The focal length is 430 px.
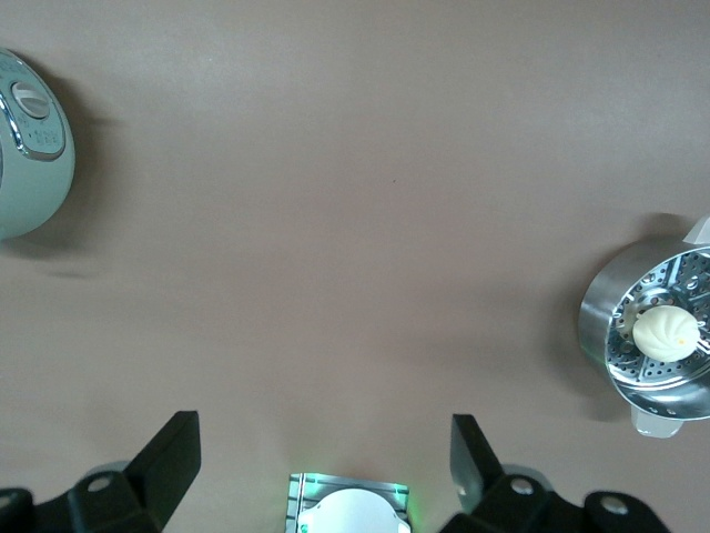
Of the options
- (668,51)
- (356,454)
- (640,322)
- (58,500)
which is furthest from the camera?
(356,454)

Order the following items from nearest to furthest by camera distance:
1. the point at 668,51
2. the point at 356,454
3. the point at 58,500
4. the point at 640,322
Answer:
the point at 58,500 < the point at 668,51 < the point at 640,322 < the point at 356,454

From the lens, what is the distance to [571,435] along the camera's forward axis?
2.197 ft

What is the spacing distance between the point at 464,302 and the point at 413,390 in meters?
0.158

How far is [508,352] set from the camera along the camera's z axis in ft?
2.085

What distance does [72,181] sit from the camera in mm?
588

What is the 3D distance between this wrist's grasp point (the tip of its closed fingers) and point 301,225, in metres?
0.451

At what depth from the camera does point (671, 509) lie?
0.701 meters

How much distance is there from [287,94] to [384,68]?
0.417 feet

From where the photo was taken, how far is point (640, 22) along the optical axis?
518 mm

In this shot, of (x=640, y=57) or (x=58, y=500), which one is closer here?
(x=58, y=500)

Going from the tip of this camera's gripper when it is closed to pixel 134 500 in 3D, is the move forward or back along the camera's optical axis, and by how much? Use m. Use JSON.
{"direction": "back", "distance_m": 0.057}

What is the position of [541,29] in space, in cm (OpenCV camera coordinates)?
(22.6, -29.3, 52.3)

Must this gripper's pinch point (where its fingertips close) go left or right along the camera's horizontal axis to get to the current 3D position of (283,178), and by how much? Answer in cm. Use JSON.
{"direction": "left", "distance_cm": 8.9}

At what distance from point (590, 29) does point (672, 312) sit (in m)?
0.383

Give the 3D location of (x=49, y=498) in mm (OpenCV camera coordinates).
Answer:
(-525, 391, 725)

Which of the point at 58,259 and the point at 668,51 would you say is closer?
the point at 668,51

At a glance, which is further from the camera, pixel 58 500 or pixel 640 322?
pixel 640 322

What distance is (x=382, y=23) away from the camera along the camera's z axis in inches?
20.69

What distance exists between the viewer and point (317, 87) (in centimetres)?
54.6

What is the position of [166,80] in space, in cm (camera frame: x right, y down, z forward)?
(-24.6, -24.2, 55.0)

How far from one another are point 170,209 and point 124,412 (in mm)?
342

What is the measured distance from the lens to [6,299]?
63.6cm

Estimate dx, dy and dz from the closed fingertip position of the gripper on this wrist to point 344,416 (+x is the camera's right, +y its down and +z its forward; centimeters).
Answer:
(-1.0, 17.3, 50.7)

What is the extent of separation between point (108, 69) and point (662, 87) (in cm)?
70.7

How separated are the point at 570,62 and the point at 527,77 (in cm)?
5.5

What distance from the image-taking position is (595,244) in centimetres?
59.0
